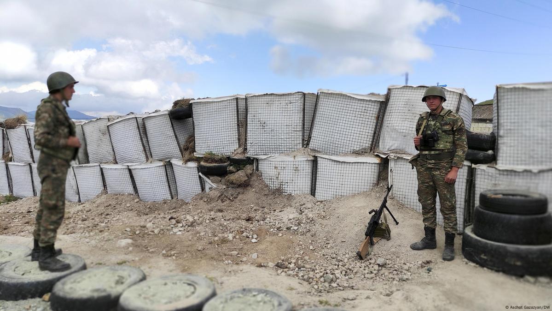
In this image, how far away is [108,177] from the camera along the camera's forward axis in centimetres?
775

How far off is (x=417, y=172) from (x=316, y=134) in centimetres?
219

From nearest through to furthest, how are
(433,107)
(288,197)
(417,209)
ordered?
(433,107) < (417,209) < (288,197)

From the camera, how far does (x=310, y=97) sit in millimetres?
6332

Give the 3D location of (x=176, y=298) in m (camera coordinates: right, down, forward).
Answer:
(-0.86, 1.23, 2.90)

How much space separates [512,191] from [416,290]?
152 cm

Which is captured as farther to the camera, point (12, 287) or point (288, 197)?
point (288, 197)

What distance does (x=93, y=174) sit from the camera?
798 cm

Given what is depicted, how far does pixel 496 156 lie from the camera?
4.11m

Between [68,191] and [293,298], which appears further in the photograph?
[68,191]

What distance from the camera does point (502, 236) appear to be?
3.41 meters

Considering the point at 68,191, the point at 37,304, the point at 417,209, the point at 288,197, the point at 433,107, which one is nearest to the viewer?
the point at 37,304

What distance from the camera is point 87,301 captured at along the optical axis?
9.74ft

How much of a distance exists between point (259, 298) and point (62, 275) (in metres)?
2.13

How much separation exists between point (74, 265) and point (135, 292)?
3.83 feet

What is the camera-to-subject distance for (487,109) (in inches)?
701

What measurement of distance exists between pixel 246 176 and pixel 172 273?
274 cm

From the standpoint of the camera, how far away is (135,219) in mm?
6059

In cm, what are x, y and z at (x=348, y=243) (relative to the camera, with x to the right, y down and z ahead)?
(100, 121, 465)

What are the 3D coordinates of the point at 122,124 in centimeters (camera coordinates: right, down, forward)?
(-346, -69, 766)

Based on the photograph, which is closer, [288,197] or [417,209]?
[417,209]

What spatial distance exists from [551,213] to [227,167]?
482 cm

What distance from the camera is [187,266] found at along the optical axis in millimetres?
4102
